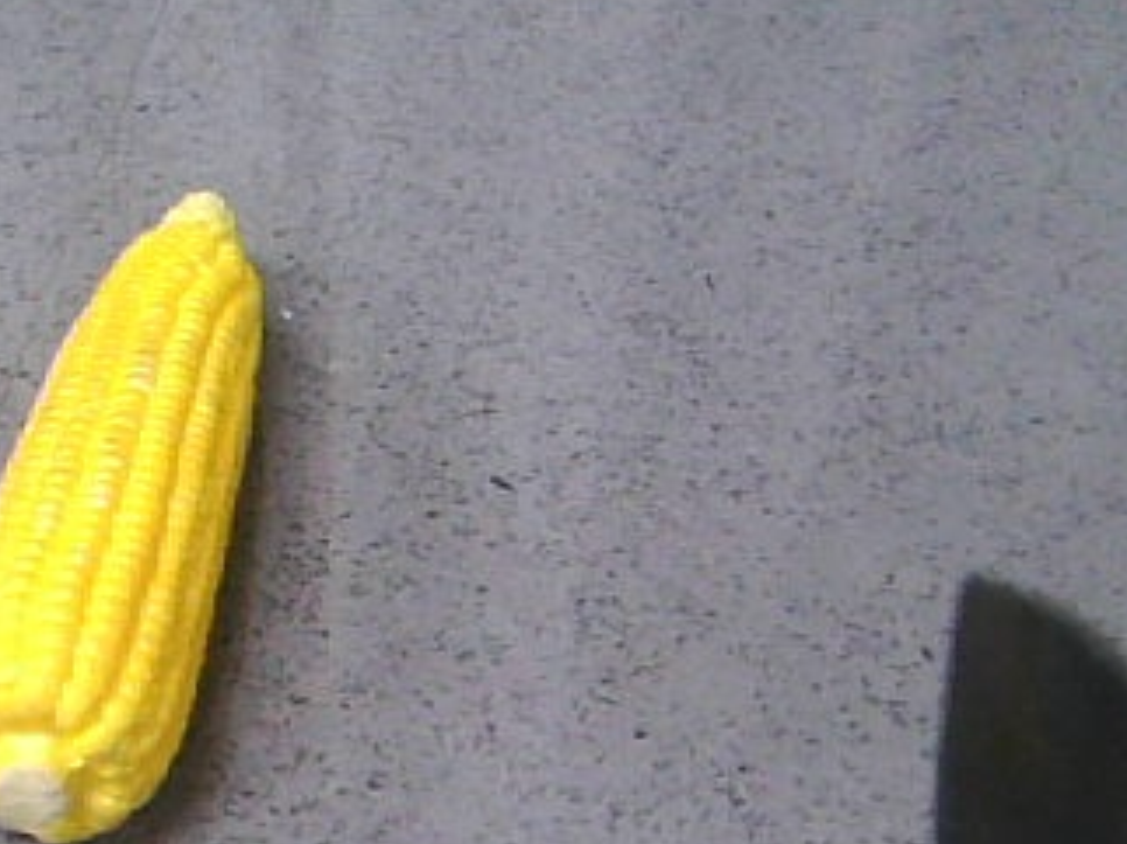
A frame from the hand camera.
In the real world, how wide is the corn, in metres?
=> 0.046m
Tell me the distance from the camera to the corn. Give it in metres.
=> 0.327m
